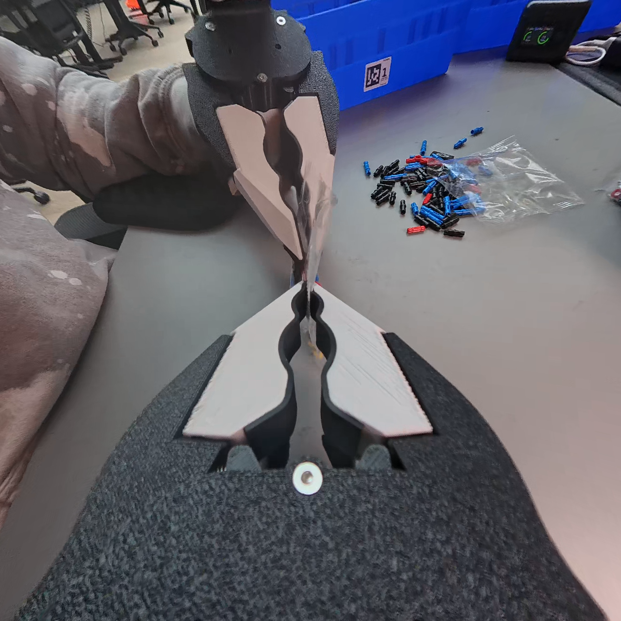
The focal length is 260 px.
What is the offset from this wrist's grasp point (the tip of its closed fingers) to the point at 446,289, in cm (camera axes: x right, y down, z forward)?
(10.6, -0.2, 5.0)

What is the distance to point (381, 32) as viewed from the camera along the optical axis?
0.317 meters

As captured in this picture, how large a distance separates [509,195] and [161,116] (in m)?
0.337

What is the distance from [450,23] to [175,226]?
44.5 centimetres

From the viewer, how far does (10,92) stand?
237mm

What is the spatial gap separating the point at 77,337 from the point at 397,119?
1.397 feet

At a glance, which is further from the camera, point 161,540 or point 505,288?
point 505,288

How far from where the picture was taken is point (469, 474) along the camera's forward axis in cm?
5.6

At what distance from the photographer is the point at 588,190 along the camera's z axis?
0.791 feet

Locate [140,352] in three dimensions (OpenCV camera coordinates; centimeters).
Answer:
(-13.2, 3.3, 20.3)

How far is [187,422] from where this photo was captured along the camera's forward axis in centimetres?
6.6

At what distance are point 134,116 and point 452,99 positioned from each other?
0.395m

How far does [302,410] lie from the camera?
16.7cm

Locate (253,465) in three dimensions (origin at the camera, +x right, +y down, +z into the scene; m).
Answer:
(-0.013, 0.034, 0.057)

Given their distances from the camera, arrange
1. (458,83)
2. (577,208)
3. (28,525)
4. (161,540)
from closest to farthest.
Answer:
(161,540), (28,525), (577,208), (458,83)

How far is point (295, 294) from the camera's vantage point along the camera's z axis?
12.0cm

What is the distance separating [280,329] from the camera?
9.8 centimetres

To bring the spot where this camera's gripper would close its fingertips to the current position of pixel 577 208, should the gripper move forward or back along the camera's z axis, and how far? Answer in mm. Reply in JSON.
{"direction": "forward", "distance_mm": 79}

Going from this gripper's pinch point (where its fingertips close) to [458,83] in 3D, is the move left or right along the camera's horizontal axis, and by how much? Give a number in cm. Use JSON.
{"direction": "right", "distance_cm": 21.6}

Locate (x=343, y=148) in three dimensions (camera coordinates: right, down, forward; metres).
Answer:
(0.041, -0.202, 0.325)

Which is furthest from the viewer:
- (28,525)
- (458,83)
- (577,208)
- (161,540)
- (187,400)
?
(458,83)

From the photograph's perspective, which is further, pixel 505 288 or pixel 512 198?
pixel 512 198

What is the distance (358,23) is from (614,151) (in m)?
0.307

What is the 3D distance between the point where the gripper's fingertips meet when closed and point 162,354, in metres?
0.131

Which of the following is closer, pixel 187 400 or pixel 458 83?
pixel 187 400

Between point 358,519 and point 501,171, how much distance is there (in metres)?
0.334

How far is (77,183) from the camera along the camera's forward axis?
0.300 m
